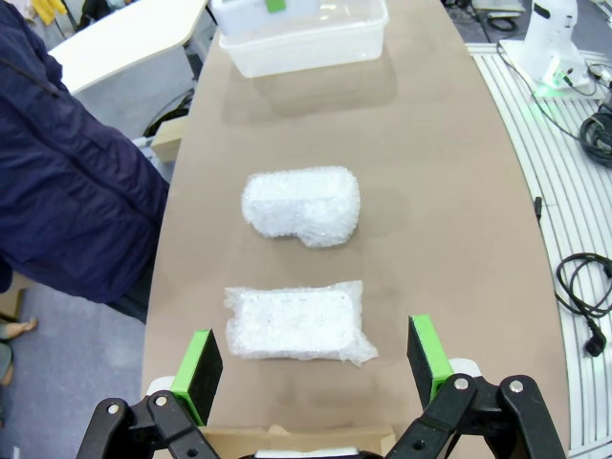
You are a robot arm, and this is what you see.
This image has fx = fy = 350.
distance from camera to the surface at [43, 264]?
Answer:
Approx. 461 millimeters.
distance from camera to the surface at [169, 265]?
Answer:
Approx. 525 millimeters.
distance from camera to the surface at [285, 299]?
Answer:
Approx. 410 millimeters.
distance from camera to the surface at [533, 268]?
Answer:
Approx. 411 millimeters.
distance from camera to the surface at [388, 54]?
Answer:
Approx. 635 millimeters.
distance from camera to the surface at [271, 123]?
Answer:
Approx. 608 millimeters.
